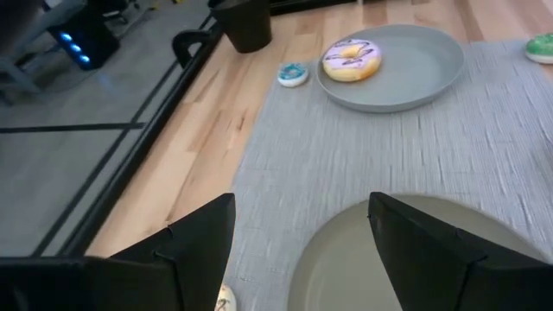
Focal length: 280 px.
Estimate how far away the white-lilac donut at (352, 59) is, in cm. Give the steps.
Physical span ≈ 8.1 cm
Edges: (323, 64), (380, 55)
Span in the image = √((380 - 323)² + (64 - 55)²) = 58 px
Distance from the camera = focal length × physical span / span in the image = 280 × 8.1 / 58 = 39.1 cm
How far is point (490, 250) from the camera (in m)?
0.06
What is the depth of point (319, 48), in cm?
50.5
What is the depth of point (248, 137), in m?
0.40
